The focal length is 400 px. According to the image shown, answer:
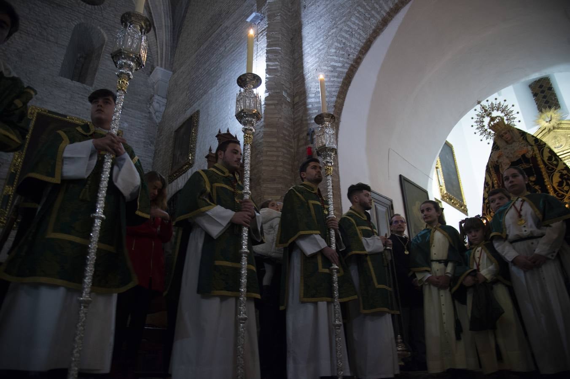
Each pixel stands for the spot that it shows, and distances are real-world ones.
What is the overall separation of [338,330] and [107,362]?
58.4 inches

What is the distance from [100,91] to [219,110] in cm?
551

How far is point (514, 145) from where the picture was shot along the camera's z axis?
6145 millimetres

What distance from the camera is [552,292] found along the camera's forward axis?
3076mm

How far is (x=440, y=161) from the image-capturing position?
11.4m

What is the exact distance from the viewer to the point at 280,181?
570 centimetres

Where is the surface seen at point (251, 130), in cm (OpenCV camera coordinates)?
(-24, -43, 290)

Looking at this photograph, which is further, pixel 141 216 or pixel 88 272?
pixel 141 216

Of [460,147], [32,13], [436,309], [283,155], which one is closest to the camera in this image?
[436,309]

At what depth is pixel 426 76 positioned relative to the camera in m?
6.89

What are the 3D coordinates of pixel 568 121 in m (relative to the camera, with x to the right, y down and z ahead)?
(6.98, -1.67, 9.88)

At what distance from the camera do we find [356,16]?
6.36 m

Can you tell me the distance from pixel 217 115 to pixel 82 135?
561 cm

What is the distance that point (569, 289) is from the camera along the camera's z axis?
3.08m

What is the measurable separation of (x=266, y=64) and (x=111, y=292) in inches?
208

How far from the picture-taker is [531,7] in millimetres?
5984

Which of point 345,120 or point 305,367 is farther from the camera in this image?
point 345,120

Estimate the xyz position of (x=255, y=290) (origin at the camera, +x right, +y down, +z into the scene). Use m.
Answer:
(-0.20, 0.69, 2.72)

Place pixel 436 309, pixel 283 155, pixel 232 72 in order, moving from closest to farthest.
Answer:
pixel 436 309, pixel 283 155, pixel 232 72

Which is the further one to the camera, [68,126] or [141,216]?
[68,126]

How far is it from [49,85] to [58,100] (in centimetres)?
39

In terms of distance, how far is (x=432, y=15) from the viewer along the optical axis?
20.1ft

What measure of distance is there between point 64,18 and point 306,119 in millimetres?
7654
